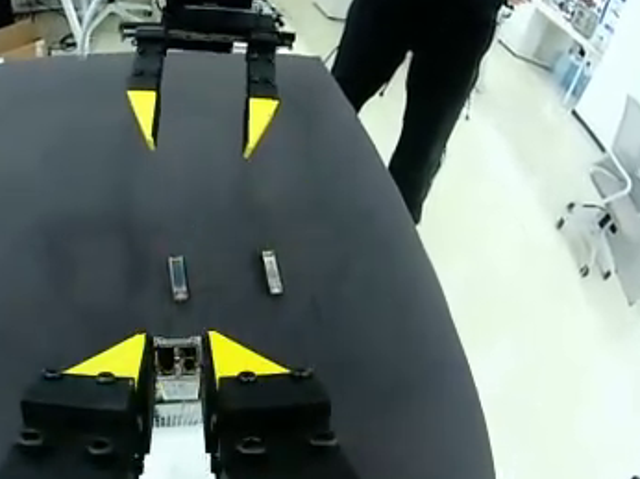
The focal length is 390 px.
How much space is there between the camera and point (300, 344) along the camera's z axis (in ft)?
1.312

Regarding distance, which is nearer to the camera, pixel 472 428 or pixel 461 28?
pixel 472 428

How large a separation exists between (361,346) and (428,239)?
1.319 meters

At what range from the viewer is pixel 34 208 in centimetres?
37.9

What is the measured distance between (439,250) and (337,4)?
2.175m

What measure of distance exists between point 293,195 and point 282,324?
0.597 feet

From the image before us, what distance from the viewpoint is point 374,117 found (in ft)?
6.941

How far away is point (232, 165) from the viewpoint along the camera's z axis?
513mm

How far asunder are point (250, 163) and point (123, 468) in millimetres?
493

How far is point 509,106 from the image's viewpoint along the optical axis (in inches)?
111.20

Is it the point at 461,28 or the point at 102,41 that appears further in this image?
the point at 102,41

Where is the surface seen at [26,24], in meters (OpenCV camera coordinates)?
(-1.477, -1.155, 1.405)

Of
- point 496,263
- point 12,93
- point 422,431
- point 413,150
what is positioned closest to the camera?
point 422,431

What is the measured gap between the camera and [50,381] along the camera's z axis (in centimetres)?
7.0

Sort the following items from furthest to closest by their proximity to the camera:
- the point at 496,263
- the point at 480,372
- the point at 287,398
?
the point at 496,263
the point at 480,372
the point at 287,398

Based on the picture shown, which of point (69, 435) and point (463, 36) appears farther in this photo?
point (463, 36)

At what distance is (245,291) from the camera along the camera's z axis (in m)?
0.415

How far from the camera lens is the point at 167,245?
1.364 feet

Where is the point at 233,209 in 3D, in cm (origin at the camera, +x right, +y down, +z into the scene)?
(-10.5, -3.6, 47.2)

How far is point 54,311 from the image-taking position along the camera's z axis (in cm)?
32.6

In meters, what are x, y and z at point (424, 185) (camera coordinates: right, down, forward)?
(0.362, -0.169, 1.293)

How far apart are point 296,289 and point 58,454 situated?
381 millimetres

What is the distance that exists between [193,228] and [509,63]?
4226mm
